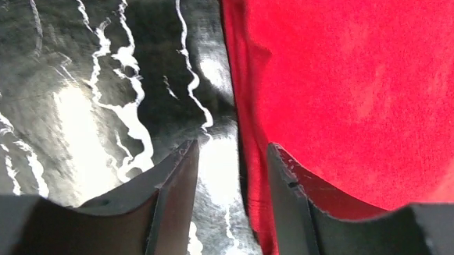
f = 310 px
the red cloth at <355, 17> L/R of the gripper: right
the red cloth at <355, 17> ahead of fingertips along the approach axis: 5.5 centimetres
